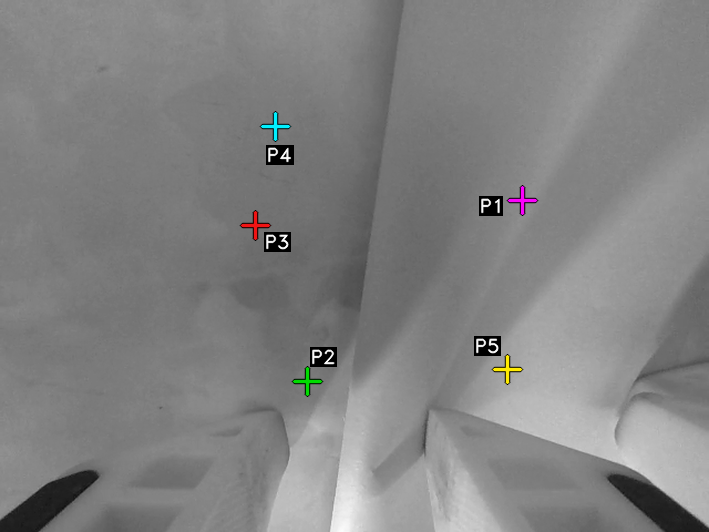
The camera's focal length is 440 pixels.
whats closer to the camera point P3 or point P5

Looks like point P3.

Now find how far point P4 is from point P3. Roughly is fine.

Somewhere around 17 millimetres.

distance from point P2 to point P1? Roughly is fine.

57 millimetres

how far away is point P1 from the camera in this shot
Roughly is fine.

About 87 millimetres from the camera.

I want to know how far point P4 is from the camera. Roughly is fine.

Roughly 72 millimetres.

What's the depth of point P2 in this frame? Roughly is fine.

Roughly 89 millimetres from the viewpoint.

